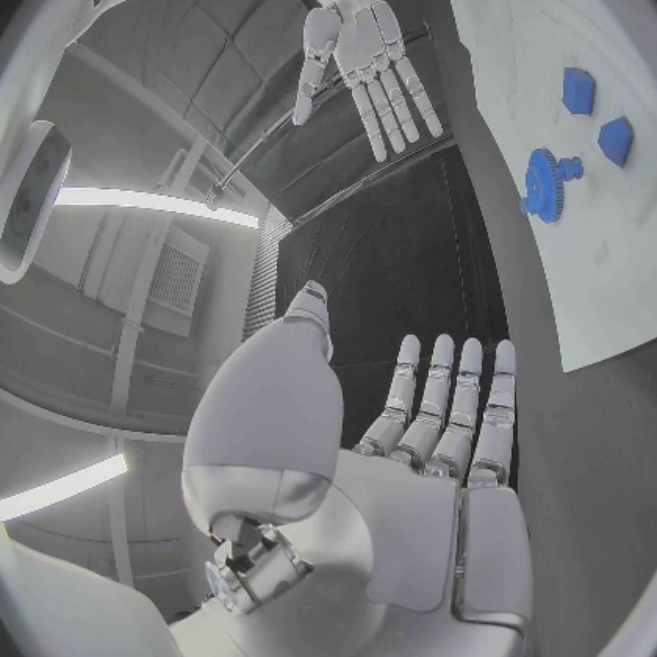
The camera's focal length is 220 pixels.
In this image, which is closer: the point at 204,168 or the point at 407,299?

the point at 407,299

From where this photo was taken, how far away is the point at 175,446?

1406 millimetres

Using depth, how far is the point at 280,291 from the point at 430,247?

879 millimetres

